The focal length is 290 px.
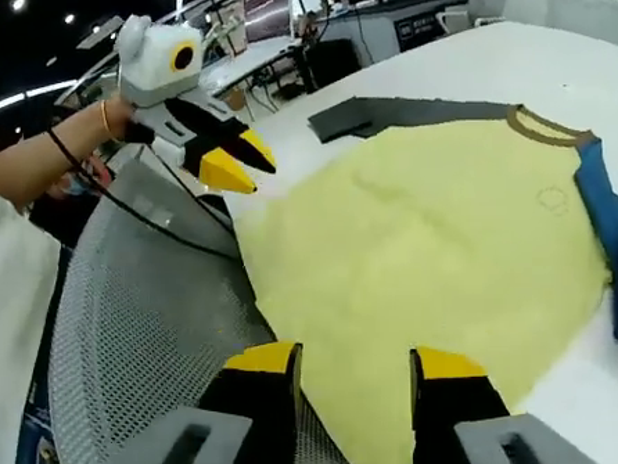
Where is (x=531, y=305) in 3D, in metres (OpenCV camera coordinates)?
(0.165, 0.060, 0.169)

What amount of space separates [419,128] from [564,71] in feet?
1.33

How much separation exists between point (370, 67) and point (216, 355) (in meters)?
0.74

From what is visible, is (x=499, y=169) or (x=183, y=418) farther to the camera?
(x=499, y=169)

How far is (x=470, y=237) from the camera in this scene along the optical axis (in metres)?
0.23

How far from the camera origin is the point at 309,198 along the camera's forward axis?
0.36 meters

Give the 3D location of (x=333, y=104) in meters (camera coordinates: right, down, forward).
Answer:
(0.045, -0.261, 0.559)

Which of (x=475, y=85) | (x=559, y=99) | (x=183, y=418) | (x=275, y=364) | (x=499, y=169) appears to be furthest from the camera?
(x=475, y=85)

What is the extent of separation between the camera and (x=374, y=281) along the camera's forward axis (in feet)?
0.81

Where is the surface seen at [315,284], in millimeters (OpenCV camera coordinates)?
(5, 49, 272)

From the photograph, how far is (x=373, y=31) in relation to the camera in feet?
6.23

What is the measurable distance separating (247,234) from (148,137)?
0.588 feet

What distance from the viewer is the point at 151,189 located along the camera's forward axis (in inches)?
12.42

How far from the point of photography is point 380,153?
370mm

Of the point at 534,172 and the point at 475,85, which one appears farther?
the point at 475,85

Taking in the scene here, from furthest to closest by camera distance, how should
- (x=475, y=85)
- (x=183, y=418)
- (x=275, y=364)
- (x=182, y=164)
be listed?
(x=475, y=85)
(x=182, y=164)
(x=275, y=364)
(x=183, y=418)

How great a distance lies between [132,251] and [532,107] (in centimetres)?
55.0

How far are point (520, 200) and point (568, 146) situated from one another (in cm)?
12.9

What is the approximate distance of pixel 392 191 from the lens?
12.36 inches

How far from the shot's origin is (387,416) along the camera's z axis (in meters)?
0.17

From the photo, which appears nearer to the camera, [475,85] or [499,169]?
[499,169]

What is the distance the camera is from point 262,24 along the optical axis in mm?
693

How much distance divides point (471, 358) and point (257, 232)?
10.90 inches
